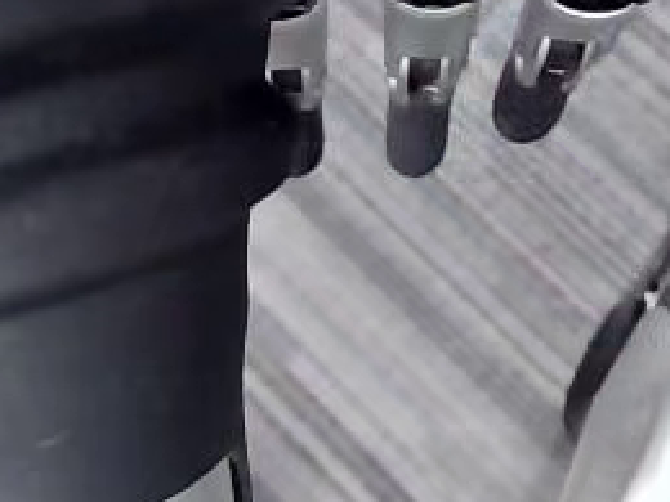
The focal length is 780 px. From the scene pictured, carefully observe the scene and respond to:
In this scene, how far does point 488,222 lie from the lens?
1.866ft

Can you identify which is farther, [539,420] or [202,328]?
[539,420]

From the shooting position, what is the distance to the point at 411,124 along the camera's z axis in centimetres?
19.0

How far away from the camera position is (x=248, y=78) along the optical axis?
0.214 feet

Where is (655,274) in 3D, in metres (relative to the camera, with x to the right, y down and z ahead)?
(0.211, 0.017, 0.535)

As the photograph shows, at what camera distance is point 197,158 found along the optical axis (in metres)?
0.062

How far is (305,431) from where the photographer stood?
61.2 cm

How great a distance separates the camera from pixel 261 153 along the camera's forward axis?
6.7 centimetres

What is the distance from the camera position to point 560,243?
0.554 m

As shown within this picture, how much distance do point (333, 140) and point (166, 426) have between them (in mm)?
546

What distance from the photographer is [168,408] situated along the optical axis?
6.7 cm

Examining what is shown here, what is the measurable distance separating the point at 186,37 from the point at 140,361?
0.026 m

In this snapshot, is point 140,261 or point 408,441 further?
point 408,441

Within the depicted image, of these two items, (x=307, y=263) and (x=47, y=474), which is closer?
(x=47, y=474)

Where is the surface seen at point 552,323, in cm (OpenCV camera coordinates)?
(15.1, 5.1, 55.4)

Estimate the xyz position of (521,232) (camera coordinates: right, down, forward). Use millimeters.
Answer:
(130, -11, 561)

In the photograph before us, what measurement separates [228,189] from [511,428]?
0.531 m

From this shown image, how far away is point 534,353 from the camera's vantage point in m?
0.557

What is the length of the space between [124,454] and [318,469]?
566mm

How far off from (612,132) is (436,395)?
0.710 feet
